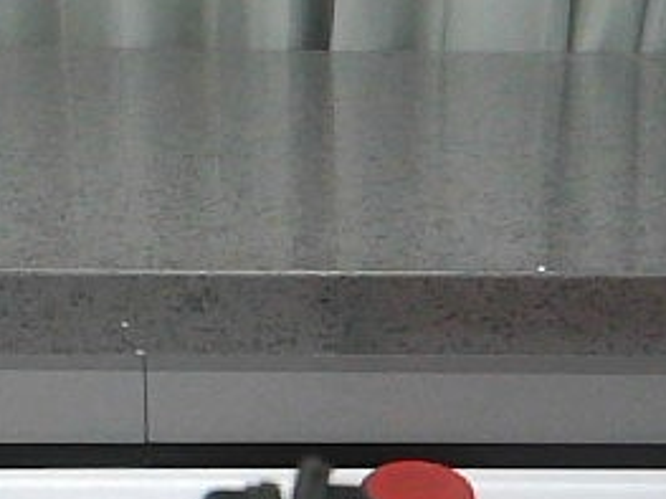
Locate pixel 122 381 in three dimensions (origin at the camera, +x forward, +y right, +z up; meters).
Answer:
(0.563, -0.096, -0.060)

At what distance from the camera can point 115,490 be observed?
55.0cm

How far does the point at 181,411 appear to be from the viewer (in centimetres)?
57.1

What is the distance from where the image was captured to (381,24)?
1.149 meters

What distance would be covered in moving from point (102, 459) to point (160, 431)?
0.032 metres

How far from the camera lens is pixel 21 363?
21.89 inches

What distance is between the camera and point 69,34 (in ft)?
3.790

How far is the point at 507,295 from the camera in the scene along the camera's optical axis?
548mm

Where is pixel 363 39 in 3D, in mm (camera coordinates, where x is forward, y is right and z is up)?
(1143, 27, 192)

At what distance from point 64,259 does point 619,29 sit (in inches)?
29.00

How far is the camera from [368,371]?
0.568 m

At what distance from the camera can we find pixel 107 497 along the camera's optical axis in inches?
21.37

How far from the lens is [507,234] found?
1.982ft

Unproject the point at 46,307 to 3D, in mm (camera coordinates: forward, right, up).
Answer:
(540, -126, -26)

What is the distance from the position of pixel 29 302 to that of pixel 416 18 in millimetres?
703
